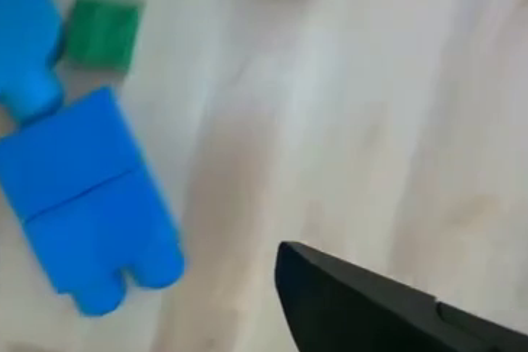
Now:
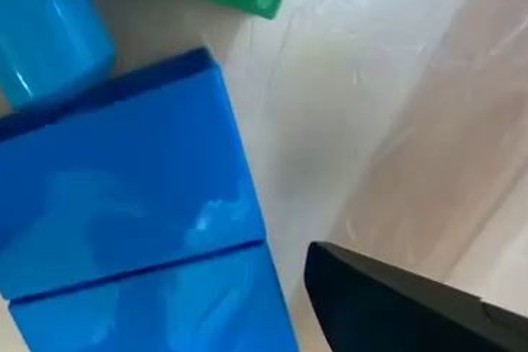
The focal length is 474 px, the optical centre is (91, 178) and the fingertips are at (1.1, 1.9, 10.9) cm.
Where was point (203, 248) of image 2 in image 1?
[115, 174]
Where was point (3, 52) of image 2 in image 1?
[12, 94]
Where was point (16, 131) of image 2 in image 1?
[24, 127]
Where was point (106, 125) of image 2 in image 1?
[61, 118]
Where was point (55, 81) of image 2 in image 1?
[36, 105]
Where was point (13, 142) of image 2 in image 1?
[23, 133]
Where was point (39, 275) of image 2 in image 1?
[38, 200]
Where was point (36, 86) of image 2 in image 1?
[28, 108]
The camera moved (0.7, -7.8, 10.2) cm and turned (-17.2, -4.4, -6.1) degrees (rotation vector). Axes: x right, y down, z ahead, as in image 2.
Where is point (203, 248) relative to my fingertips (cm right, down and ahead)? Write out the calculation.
Match in image 1: (115, 174)
Lens distortion: small
Corrected for the turn = (115, 174) rotated by (17.2, 4.4, 6.1) degrees = (162, 31)
Parallax in y = 31 - 248 = -217 px
Pixels from centre = 31 - 178 = -147 px
Depth = (focal length * move down - pixels from centre * move ahead) / parallax = (474 * (-7.8) - (-147) * 10.2) / (-217) = (-3697.2 - (-1499.4)) / (-217) = -2197.8 / (-217) = 10.1 cm
Right of the camera = (x - centre x) * depth / focal length = (203 - 91) * 10.1 / 474 = 2.4 cm
Down from the camera = (y - centre y) * depth / focal length = (248 - 178) * 10.1 / 474 = 1.5 cm
Offset = (right, down, depth) - fingertips = (2.4, 1.5, 10.1) - (1.1, 1.9, 10.9) = (1.3, -0.4, -0.8) cm
Between the fingers? yes
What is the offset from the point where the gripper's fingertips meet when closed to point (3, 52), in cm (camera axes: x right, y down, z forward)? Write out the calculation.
Match in image 1: (12, 94)
Lens distortion: small
Corrected for the turn = (12, 94) rotated by (17.2, 4.4, 6.1) degrees = (61, -71)
Parallax in y = -71 - 52 = -123 px
Pixels from centre = -71 - 178 = -249 px
Depth = (focal length * move down - pixels from centre * move ahead) / parallax = (474 * (-7.8) - (-249) * 10.2) / (-123) = (-3697.2 - (-2539.8)) / (-123) = -1157.4 / (-123) = 9.4 cm
Right of the camera = (x - centre x) * depth / focal length = (3 - 91) * 9.4 / 474 = -1.7 cm
Down from the camera = (y - centre y) * depth / focal length = (52 - 178) * 9.4 / 474 = -2.5 cm
Offset = (right, down, depth) - fingertips = (-1.7, -2.5, 9.4) - (1.1, 1.9, 10.9) = (-2.8, -4.4, -1.5) cm
Between the fingers? no
